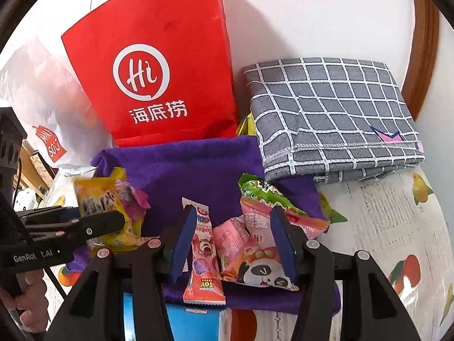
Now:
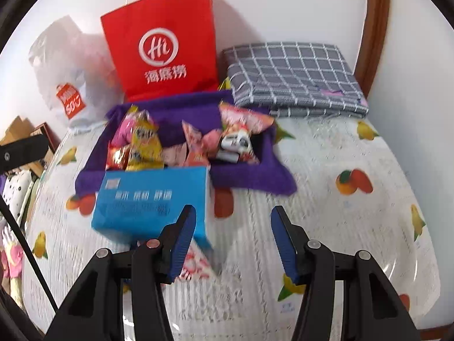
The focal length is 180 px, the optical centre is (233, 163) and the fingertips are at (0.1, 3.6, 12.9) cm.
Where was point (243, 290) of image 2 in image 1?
out of view
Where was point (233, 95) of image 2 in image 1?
[261, 150]
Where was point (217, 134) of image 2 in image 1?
[236, 230]
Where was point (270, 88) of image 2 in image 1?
[318, 142]
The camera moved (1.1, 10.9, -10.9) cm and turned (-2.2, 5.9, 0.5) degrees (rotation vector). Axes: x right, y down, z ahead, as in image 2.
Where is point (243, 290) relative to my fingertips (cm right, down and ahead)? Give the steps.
Same point in image 1: out of view, so can't triangulate
Depth ≈ 16.6 cm
Right of the camera ≈ 1.1 cm
Down from the camera ≈ 14.4 cm
From the fingertips = (right, down, depth) - fingertips = (1.1, 14.4, 16.6) - (0.1, 3.6, 12.9) = (1.0, 10.8, 3.7) cm
Between the fingers? no
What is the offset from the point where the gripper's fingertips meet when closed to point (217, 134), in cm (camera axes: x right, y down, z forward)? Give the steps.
Same point in image 1: (236, 230)
Lens distortion: small
Without the rotation = (236, 230) rotated by (2.2, -5.9, -0.5) degrees = (218, 222)
Parallax in y = 222 - 134 = 88 px
Pixels from centre = 222 - 163 = 59 px
Depth = (focal length × move down - pixels from centre × move ahead) / parallax = (180 × 10.9 - 59 × (-10.9)) / 88 = (1962 - (-643.1)) / 88 = 2605.1 / 88 = 29.6 cm
Right of the camera ≈ -2.7 cm
Down from the camera ≈ -4.9 cm
From the fingertips = (right, down, depth) - fingertips = (-2.7, -4.9, 29.6) - (0.1, 3.6, 12.9) = (-2.8, -8.5, 16.7) cm
Between the fingers? no
